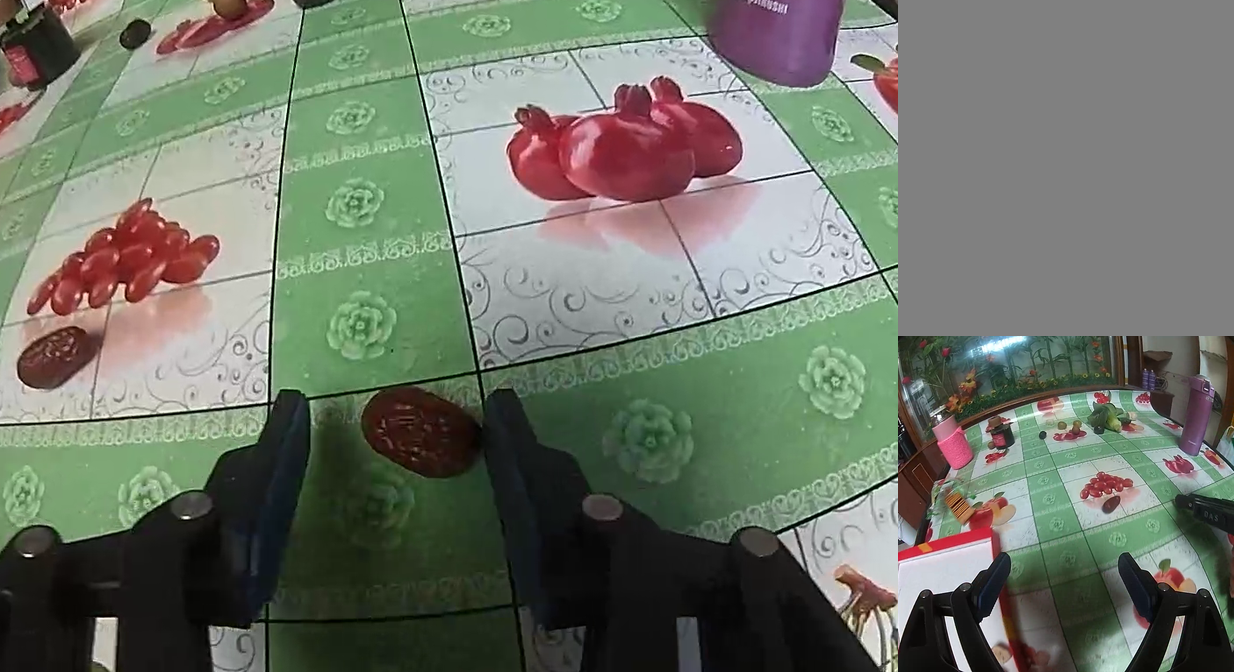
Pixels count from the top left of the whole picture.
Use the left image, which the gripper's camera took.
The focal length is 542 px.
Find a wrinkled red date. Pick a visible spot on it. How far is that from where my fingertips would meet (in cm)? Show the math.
Where the fingertips would meet: at (398, 419), depth ≈ 12.9 cm
Wrinkled red date: at (420, 431), depth ≈ 11.6 cm
Forward = object depth - fingertip depth = 11.6 - 12.9 = -1.3 cm
Right of the fingertips ≈ 0.5 cm
Down from the fingertips ≈ -0.1 cm
Total distance = √(forward² + right² + down²) = √((-1.3)² + 0.5² + (-0.1)²) = 1.4 cm
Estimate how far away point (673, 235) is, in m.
0.147
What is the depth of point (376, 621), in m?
0.103
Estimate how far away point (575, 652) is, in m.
0.088
